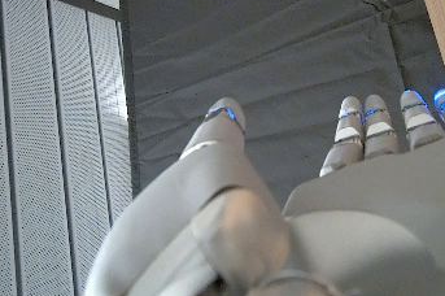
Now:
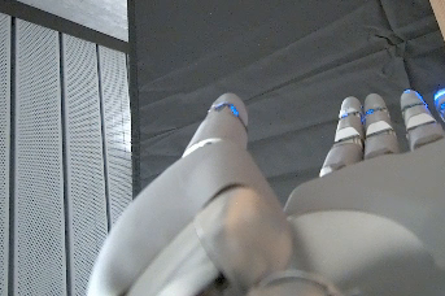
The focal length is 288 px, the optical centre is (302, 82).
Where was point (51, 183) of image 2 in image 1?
[46, 143]
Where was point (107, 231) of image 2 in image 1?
[105, 193]
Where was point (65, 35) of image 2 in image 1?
[53, 0]
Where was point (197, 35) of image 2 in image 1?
[189, 0]
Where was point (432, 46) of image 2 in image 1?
[415, 13]
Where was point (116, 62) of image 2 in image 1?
[106, 29]
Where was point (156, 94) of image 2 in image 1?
[149, 58]
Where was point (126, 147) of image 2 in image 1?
[121, 111]
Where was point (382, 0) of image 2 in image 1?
out of view
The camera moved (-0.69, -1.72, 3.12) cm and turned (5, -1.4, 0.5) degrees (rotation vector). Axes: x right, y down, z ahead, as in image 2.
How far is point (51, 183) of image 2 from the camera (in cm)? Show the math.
Same point in image 1: (46, 143)
Lens distortion: small, but non-square pixels can throw off triangulation
Depth ≈ 129.6 cm
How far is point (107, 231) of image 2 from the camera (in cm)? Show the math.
Same point in image 1: (105, 193)
Lens distortion: small, but non-square pixels can throw off triangulation
Depth ≈ 145.6 cm
